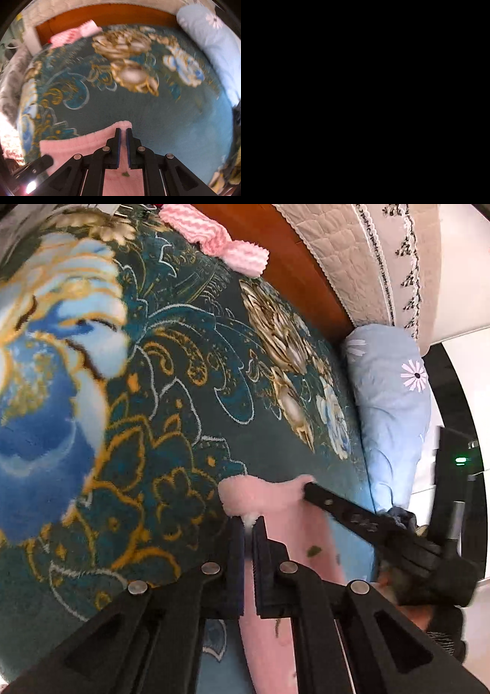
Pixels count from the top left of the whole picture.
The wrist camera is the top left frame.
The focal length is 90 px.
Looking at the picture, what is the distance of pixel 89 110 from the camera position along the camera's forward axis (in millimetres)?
198

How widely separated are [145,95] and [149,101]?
2.0 centimetres

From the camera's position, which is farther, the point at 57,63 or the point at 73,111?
the point at 57,63

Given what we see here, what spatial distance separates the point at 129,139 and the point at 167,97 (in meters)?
0.191

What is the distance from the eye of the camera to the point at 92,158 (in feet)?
0.213

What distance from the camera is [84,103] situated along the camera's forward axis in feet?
0.672

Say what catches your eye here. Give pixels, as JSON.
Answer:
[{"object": "grey patterned quilt", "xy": [10, 84]}, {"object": "wooden headboard", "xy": [105, 15]}]

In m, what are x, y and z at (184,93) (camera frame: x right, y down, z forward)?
(0.199, -0.041, 0.246)

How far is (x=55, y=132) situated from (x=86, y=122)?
81mm

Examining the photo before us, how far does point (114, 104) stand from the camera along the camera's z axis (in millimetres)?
212

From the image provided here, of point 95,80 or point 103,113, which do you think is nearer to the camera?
point 103,113

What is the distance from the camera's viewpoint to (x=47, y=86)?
209 mm

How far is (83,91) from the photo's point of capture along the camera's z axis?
0.718 ft

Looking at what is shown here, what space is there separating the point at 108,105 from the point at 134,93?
0.073m

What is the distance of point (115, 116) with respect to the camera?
198 mm

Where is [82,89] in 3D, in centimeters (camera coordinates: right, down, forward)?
(-10.2, -4.4, 22.2)

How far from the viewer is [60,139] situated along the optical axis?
15.5 cm

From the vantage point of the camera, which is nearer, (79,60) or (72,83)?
(72,83)
